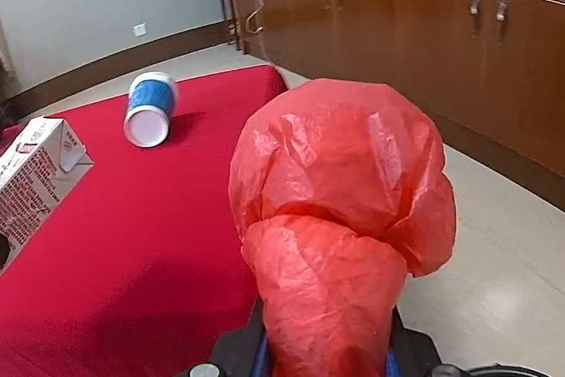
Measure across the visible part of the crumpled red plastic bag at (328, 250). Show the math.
True size: about 6.4 cm
Opposite edges: (249, 269), (455, 222)
Size in pixels = sqrt((455 - 249)^2 + (269 - 222)^2) = 211 px
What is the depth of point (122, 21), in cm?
231.4
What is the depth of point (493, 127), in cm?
104.3
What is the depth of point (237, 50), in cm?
256.0
